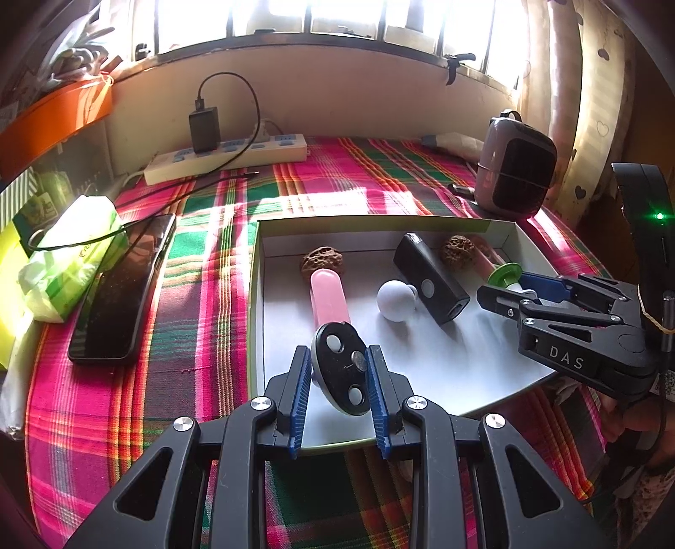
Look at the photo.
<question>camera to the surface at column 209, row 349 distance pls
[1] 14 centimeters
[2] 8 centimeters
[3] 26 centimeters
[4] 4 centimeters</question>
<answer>[1] 14 centimeters</answer>
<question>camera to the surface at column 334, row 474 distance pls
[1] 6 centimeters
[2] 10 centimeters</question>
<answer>[2] 10 centimeters</answer>
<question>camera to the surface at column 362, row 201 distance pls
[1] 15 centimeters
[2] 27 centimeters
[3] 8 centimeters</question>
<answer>[2] 27 centimeters</answer>
